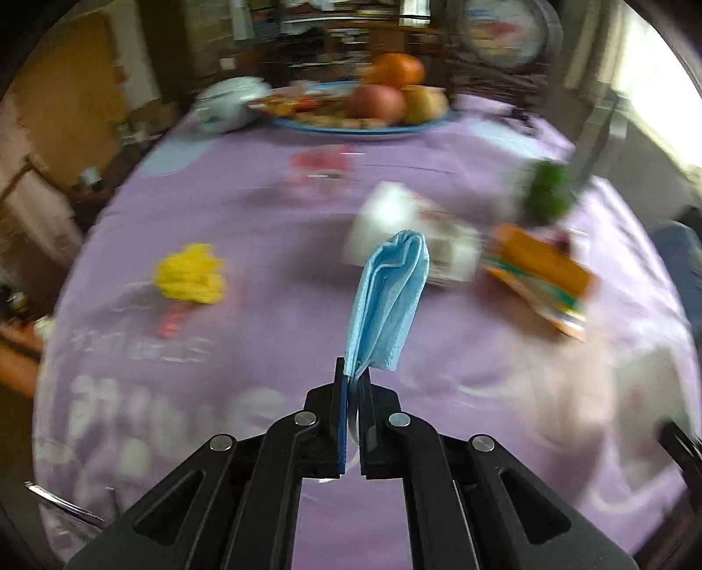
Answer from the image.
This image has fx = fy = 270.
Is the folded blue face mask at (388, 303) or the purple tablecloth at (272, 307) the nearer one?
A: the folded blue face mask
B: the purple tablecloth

A

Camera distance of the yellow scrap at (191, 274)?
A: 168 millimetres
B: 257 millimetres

A

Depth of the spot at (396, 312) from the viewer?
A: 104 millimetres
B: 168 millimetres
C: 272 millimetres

A

